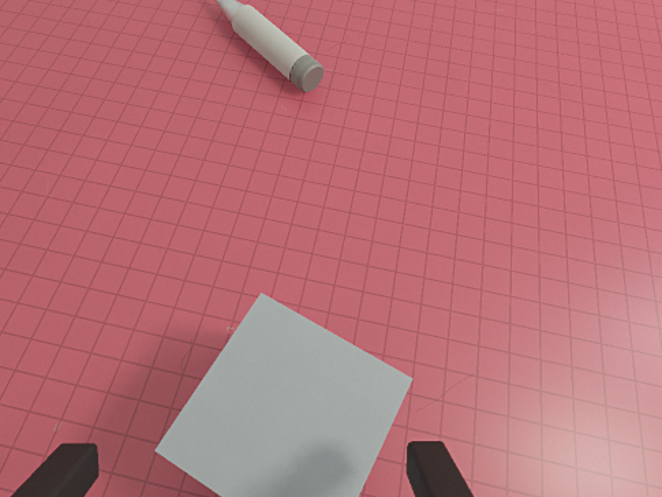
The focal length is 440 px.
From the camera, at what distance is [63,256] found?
0.19 metres

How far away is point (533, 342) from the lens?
0.19m

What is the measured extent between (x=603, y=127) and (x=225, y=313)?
8.70 inches

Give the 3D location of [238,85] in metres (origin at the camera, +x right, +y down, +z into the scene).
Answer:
(-0.051, -0.089, 0.240)

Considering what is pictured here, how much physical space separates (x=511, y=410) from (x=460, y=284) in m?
0.05

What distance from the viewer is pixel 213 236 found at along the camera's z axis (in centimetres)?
19.7

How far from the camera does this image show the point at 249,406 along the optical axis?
118 mm

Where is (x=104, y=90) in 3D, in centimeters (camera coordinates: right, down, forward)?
(-12.1, -8.4, 23.1)

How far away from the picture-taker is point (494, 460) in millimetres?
165

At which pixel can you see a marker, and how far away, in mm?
(270, 43), 235 mm

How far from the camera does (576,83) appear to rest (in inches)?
10.21

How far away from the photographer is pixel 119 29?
0.25 m

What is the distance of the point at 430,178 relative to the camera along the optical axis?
0.726 ft

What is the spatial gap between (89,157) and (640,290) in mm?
263

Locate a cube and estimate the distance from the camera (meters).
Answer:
(288, 425), 0.117 meters

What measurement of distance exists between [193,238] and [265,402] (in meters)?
0.10
